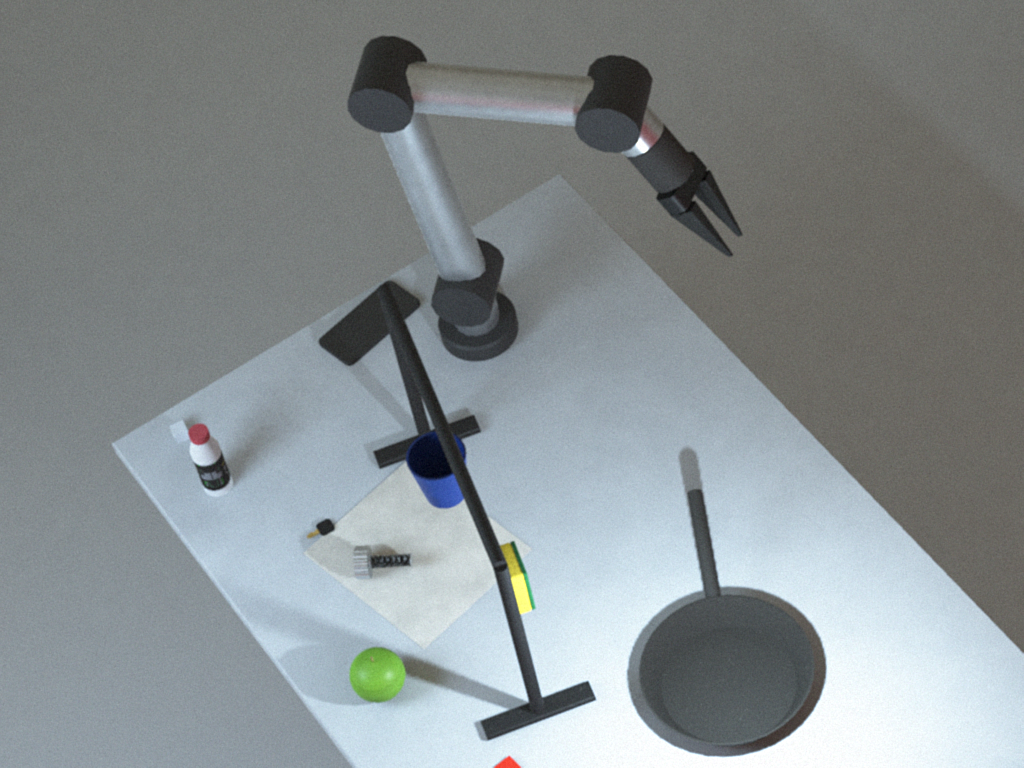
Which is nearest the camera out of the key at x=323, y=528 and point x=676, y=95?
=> key at x=323, y=528
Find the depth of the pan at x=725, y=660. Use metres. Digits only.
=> 4.14
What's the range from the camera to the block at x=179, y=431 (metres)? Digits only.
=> 4.50
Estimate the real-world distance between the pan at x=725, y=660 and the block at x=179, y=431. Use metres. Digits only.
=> 0.93
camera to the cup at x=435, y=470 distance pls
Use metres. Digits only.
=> 4.06
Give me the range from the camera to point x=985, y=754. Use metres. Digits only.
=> 4.00
